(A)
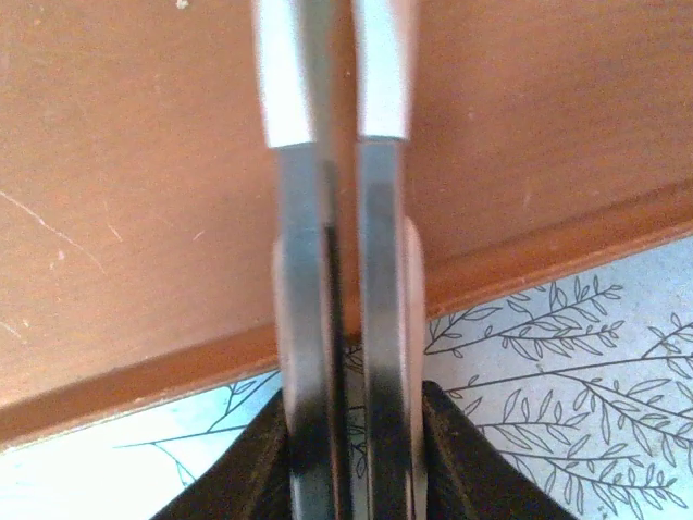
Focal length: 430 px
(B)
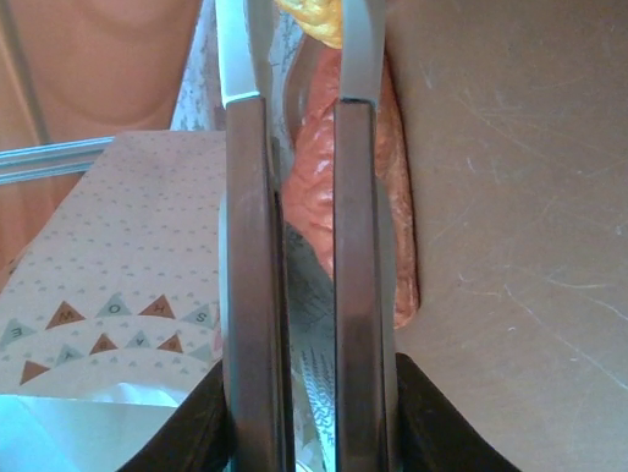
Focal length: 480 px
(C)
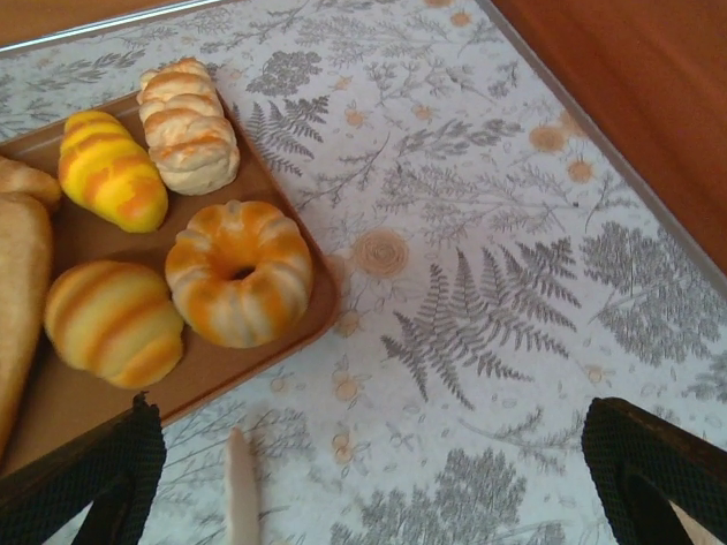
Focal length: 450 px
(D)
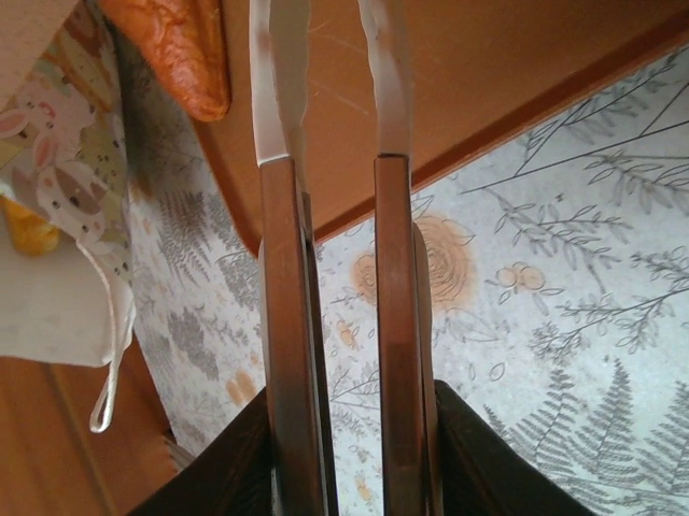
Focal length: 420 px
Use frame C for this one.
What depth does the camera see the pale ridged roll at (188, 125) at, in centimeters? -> 31.4 cm
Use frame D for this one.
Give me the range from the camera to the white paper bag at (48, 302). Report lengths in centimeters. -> 33.9 cm
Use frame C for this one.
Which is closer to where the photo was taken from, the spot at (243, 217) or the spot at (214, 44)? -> the spot at (243, 217)
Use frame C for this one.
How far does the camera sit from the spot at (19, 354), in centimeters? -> 24.6 cm
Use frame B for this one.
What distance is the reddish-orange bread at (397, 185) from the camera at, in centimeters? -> 21.9 cm
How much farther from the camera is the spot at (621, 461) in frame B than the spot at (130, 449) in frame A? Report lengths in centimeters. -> 6.5 cm
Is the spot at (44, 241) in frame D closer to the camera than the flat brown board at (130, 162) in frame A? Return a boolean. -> false
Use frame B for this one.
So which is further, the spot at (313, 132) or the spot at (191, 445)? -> the spot at (313, 132)
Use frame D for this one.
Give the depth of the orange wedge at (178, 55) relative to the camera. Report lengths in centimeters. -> 23.3 cm
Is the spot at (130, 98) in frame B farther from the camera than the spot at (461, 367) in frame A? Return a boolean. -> true
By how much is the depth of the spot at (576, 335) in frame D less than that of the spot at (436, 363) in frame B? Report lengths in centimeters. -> 9.0 cm
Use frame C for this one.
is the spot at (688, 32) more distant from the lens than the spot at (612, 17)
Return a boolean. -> false
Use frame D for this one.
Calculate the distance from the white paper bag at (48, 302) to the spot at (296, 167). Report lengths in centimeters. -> 35.2 cm
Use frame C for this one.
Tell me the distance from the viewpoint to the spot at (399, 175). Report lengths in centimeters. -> 34.9 cm
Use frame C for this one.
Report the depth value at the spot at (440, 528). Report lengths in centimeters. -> 24.0 cm
